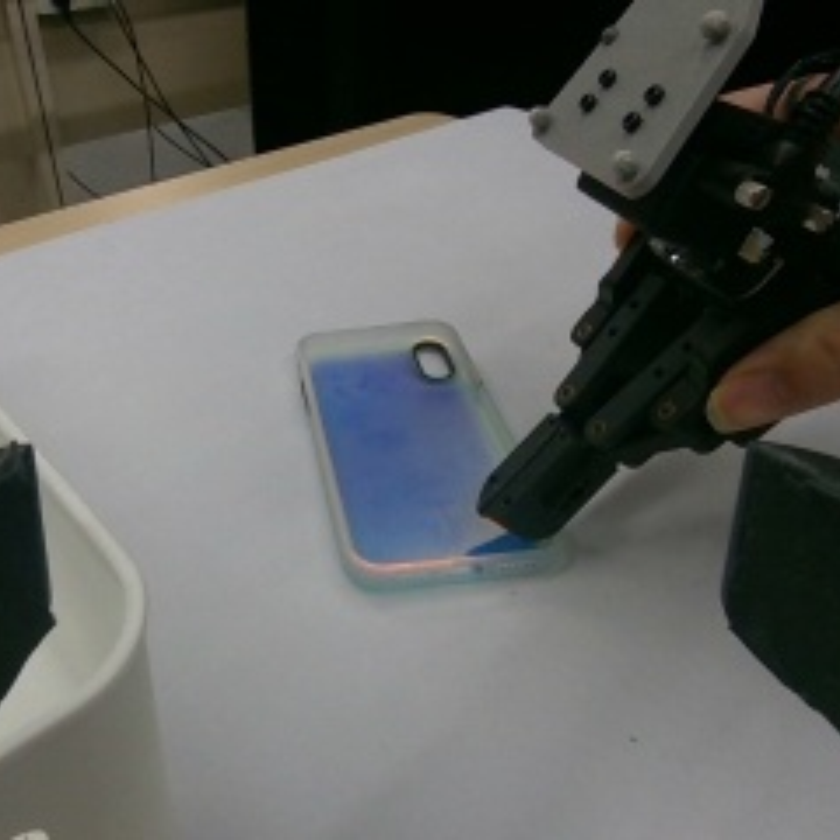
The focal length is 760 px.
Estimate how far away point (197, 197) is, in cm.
57.1
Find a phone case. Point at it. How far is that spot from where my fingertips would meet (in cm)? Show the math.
Where the fingertips would meet: at (389, 471), depth ≈ 11.4 cm
Phone case: at (411, 428), depth ≈ 32.5 cm
Forward = object depth − fingertip depth = 32.5 − 11.4 = 21.1 cm
Right of the fingertips ≈ 2.7 cm
Down from the fingertips ≈ -0.4 cm
Total distance = √(forward² + right² + down²) = √(21.1² + 2.7² + (-0.4)²) = 21.3 cm
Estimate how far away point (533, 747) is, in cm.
20.5
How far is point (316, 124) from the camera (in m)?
1.537
